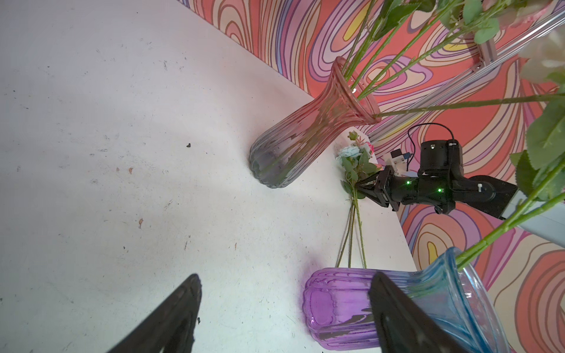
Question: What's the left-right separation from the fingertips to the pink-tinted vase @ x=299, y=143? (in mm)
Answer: right 27 millimetres

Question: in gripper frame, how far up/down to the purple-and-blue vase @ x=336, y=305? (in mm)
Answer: down 188 millimetres

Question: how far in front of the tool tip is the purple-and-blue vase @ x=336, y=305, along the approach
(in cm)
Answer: around 10.5 centimetres

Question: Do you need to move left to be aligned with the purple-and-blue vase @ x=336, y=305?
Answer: no

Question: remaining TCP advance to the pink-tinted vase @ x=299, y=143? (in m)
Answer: around 0.233 metres

